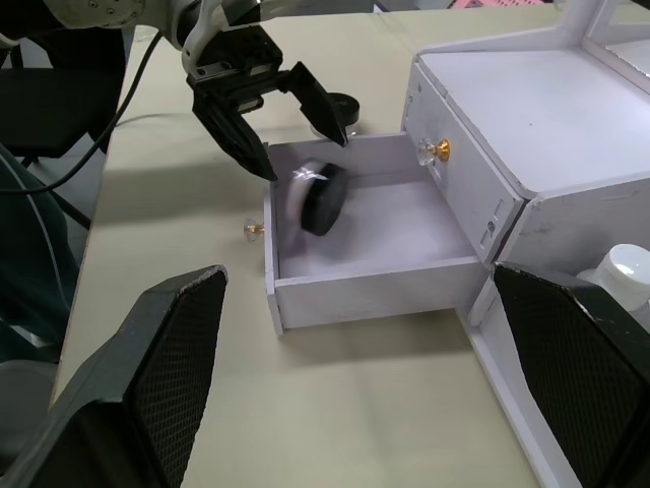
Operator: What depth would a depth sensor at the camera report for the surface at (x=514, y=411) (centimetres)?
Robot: 22.1
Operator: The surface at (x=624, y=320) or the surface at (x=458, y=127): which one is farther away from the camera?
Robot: surface at (x=458, y=127)
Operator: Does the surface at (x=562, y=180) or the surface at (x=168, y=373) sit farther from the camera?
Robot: surface at (x=562, y=180)
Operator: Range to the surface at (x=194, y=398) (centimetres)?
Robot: 7.8
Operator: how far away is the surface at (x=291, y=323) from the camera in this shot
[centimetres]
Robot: 26.0
